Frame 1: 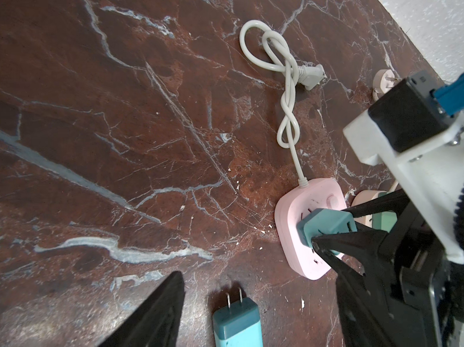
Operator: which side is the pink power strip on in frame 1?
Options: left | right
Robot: right
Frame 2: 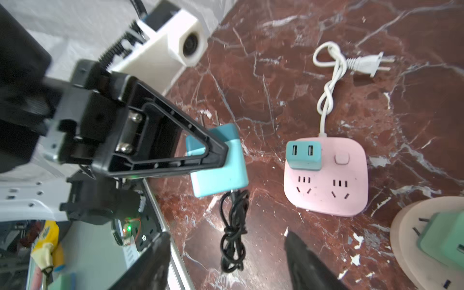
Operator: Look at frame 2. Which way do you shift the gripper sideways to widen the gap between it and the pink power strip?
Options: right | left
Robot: left
